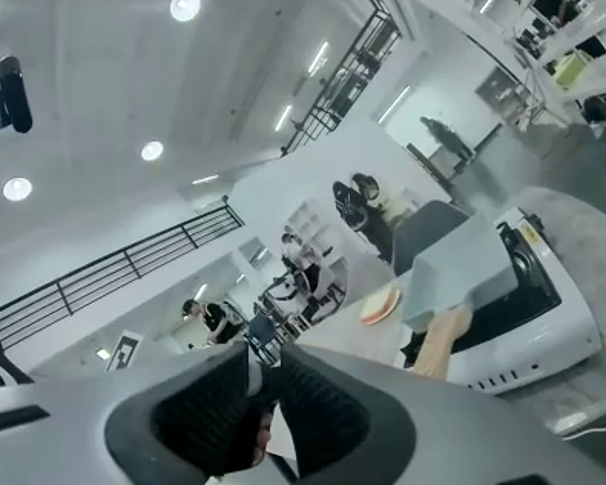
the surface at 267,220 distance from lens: 490.8 centimeters
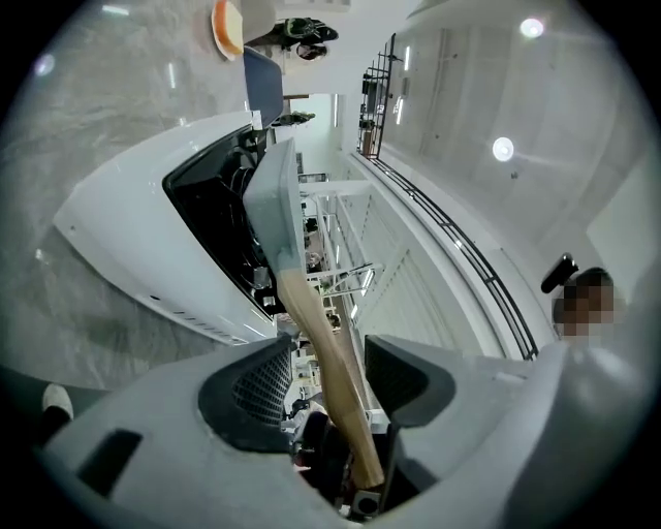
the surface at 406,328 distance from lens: 269.0 centimeters
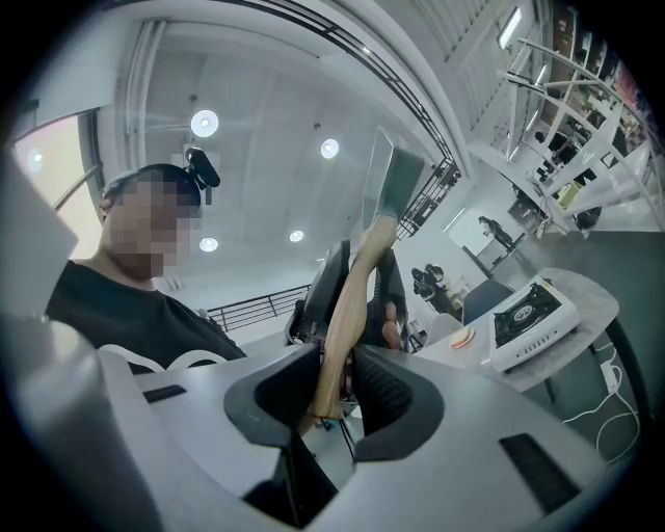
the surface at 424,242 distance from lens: 380.2 centimeters
